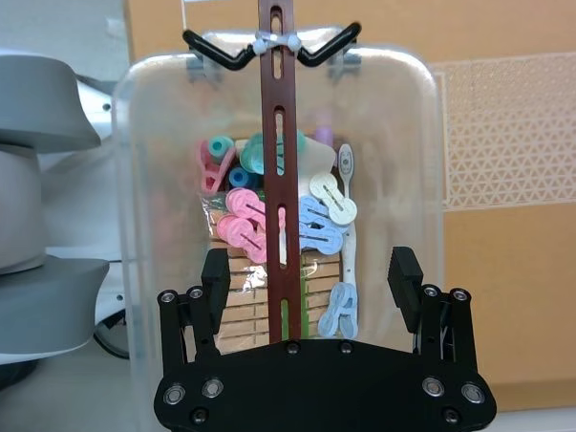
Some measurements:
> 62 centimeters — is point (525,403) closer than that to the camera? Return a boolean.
true
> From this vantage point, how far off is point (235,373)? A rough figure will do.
12 centimeters
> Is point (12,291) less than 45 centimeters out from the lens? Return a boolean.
true
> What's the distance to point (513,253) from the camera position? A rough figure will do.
39 centimeters
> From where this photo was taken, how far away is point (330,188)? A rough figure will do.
34 centimeters
